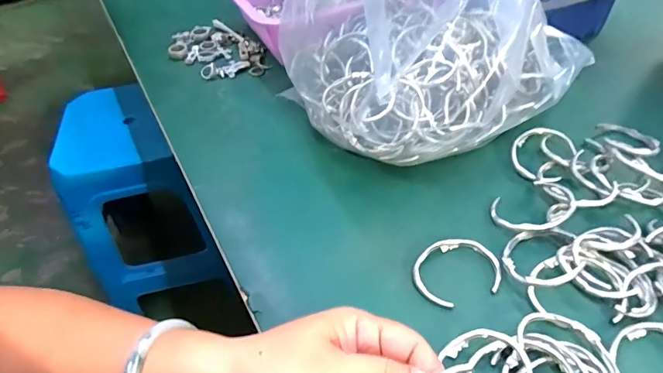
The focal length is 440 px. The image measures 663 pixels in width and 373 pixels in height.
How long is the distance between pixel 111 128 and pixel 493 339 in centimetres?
85.9

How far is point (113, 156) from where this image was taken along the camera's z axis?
86.0cm

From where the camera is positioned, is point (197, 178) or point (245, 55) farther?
point (245, 55)

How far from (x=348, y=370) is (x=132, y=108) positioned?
33.78 inches

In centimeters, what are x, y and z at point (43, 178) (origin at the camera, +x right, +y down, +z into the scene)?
(-96.9, -2.7, 146.9)

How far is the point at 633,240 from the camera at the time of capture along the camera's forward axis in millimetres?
336

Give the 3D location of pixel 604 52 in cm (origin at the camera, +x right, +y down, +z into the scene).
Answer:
(35.1, -17.3, 56.0)

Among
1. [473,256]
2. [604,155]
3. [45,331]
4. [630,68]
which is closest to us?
[45,331]

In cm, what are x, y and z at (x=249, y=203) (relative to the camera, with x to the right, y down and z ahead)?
(-7.8, 1.7, 41.8)

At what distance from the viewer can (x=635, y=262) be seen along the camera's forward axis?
33.5 cm

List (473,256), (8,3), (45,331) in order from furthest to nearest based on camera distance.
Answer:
1. (8,3)
2. (473,256)
3. (45,331)

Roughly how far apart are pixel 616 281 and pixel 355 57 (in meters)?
0.30

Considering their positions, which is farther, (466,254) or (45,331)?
(466,254)

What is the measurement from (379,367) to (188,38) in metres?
0.55

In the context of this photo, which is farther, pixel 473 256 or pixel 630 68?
pixel 630 68

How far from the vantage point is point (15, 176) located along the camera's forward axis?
1478 millimetres

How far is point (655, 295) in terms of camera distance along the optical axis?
31.8 cm

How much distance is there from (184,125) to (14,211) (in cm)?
128.7

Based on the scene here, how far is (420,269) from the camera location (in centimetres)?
34.4

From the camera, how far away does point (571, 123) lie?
0.47 m

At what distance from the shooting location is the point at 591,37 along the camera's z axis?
0.59 metres

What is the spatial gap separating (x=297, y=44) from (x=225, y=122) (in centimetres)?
12.1

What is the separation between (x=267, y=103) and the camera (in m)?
0.50
